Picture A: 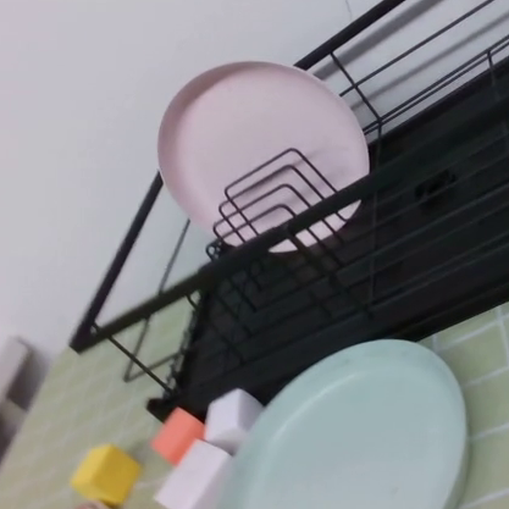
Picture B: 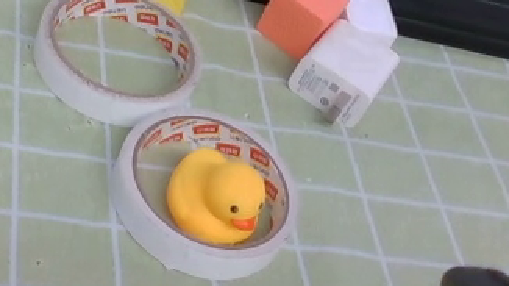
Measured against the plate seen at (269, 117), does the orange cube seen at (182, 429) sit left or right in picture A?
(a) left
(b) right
a
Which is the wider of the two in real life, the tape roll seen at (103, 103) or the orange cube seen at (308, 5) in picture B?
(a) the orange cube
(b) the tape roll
b
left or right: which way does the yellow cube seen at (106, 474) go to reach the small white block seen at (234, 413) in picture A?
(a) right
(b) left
a
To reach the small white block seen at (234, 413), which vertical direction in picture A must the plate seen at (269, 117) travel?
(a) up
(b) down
b
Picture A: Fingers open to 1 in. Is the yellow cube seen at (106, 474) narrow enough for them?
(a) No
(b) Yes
a
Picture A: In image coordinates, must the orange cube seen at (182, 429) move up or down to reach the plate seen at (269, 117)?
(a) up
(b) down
a
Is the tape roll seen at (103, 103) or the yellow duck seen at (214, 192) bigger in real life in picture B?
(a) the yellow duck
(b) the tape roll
b
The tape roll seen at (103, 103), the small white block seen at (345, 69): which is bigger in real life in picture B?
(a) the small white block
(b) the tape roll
b
